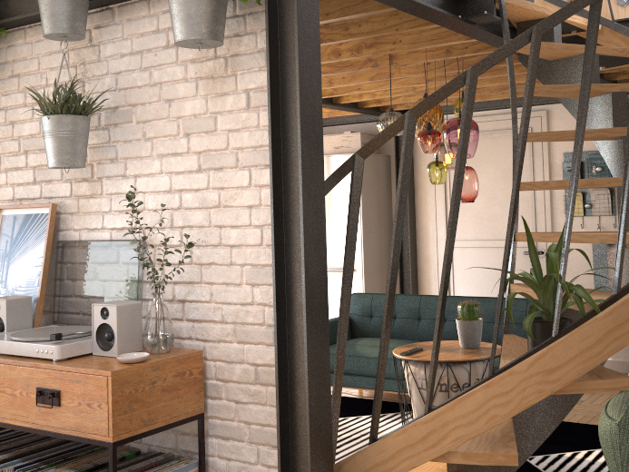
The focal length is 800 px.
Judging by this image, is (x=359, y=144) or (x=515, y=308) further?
(x=359, y=144)

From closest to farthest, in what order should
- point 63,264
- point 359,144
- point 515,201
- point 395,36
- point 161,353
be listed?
point 515,201
point 161,353
point 63,264
point 395,36
point 359,144

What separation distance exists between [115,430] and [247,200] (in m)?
0.89

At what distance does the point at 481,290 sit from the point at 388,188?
137cm

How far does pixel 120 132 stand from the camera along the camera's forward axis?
3.35m

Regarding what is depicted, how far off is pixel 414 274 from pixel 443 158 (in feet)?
9.58

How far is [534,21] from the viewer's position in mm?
4111

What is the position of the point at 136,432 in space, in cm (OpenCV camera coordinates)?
(-60, 66, 282)

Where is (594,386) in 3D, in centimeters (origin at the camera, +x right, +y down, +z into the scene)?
(91, 49, 261)

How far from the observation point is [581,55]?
391 cm

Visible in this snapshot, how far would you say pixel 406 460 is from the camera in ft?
9.03

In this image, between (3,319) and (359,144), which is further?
(359,144)

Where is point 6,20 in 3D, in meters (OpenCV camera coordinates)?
(-1.36, -0.96, 3.61)

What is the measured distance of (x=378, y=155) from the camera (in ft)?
25.8

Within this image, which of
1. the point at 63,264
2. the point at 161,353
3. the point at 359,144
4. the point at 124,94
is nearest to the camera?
the point at 161,353

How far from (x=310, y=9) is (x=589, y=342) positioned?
1454 millimetres

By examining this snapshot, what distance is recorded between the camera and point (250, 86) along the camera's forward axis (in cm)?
293

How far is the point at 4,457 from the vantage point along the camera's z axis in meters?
3.23

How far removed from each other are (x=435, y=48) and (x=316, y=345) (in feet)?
8.89

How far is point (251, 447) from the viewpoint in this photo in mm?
2997

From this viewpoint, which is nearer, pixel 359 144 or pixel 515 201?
pixel 515 201

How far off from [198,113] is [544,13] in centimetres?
196

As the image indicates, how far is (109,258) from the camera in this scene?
3387 millimetres
